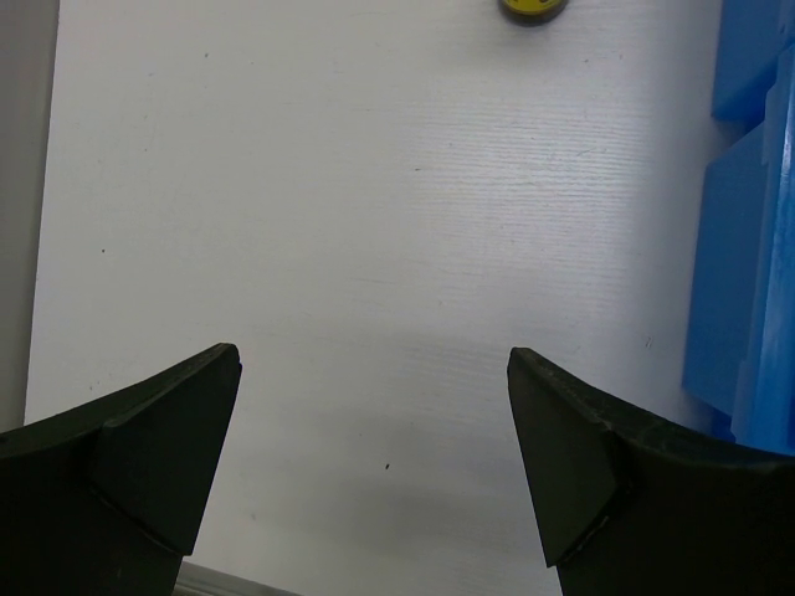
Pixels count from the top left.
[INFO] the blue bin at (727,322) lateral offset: 6.1 inches to the right
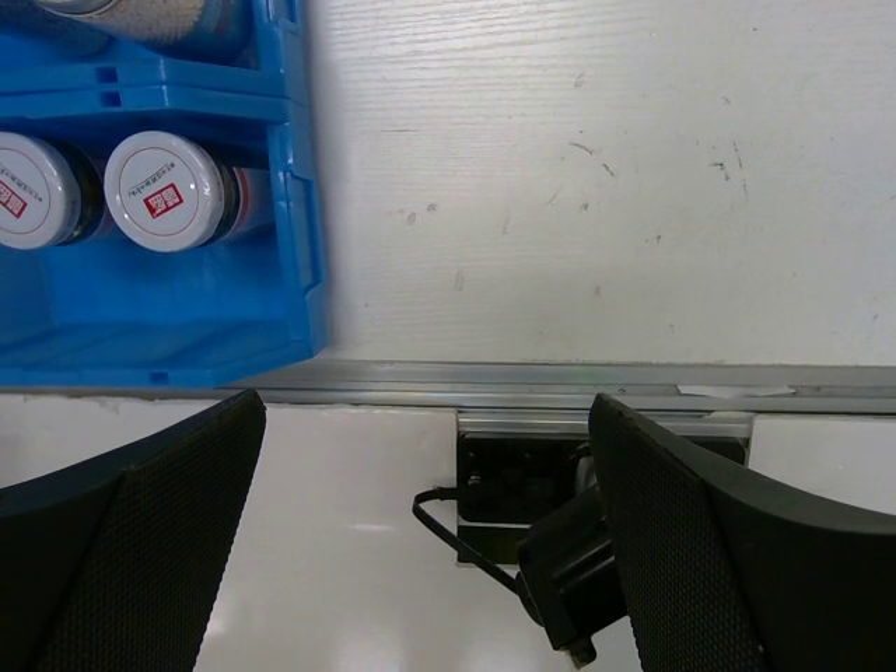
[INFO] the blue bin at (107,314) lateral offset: 10.0 inches to the left
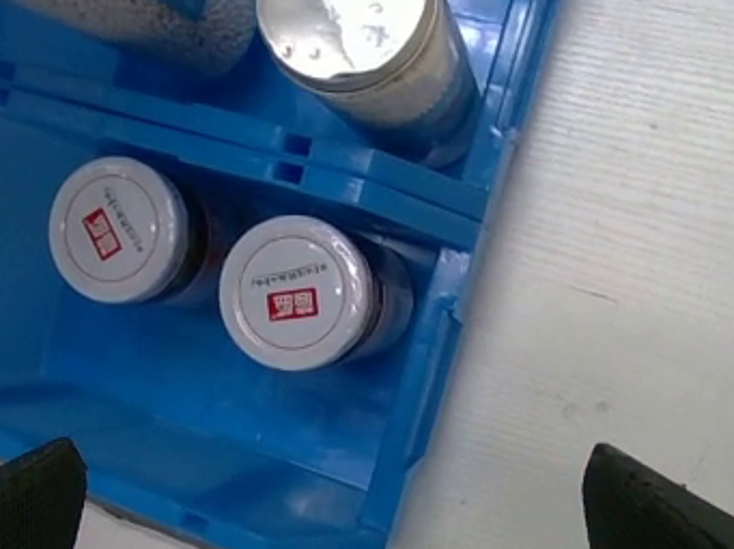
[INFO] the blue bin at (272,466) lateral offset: 1.6 inches to the left
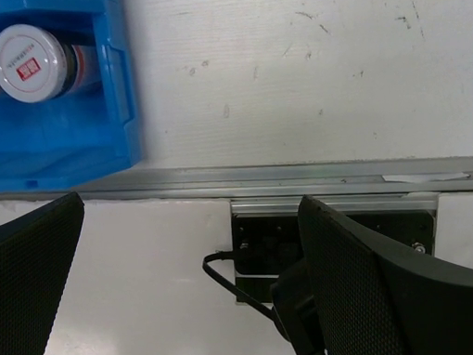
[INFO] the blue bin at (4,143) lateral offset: 9.2 inches to the left
